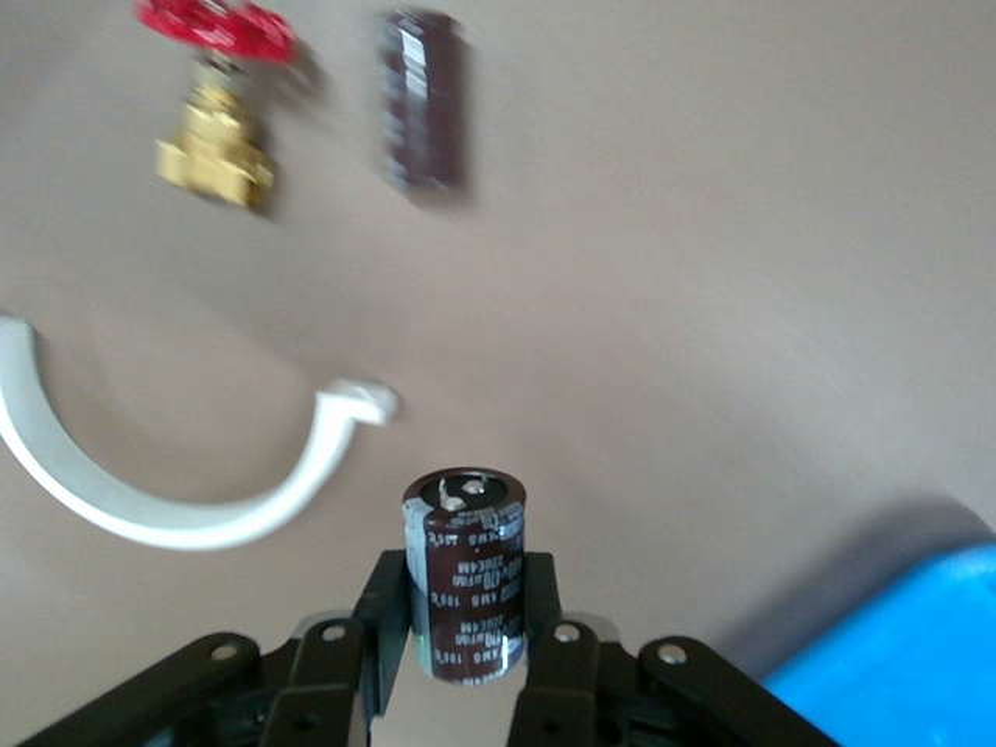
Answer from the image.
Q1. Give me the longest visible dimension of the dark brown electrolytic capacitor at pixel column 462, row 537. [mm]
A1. Roughly 52 mm at its longest.

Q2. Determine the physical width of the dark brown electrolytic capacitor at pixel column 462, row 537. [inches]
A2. I'd say 1.1 in.

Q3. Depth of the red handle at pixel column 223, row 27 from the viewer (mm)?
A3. Its depth is about 205 mm.

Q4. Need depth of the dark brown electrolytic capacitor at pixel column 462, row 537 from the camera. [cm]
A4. Looks like 13.5 cm.

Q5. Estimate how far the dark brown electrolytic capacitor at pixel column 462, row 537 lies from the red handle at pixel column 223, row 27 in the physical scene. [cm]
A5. Roughly 19.2 cm.

